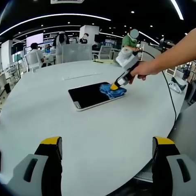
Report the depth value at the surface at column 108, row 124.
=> 267 mm
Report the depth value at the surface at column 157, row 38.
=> 3857 mm
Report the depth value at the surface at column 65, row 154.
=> 173 mm
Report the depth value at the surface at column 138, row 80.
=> 603 mm
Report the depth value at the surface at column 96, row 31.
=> 4603 mm
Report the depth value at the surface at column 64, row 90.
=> 432 mm
